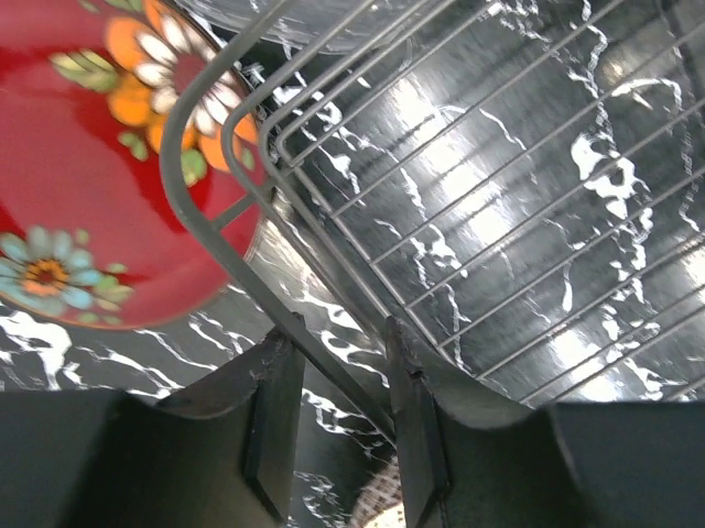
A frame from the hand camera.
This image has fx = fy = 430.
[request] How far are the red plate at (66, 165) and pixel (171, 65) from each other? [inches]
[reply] Around 3 in, point to point.
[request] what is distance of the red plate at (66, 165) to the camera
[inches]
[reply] The depth is 8 in.
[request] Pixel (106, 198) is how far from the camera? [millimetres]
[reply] 204 mm from the camera.
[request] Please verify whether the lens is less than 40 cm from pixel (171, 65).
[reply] Yes.
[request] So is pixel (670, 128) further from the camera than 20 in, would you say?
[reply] No.
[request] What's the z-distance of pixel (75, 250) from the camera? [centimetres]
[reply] It's 21 cm away.
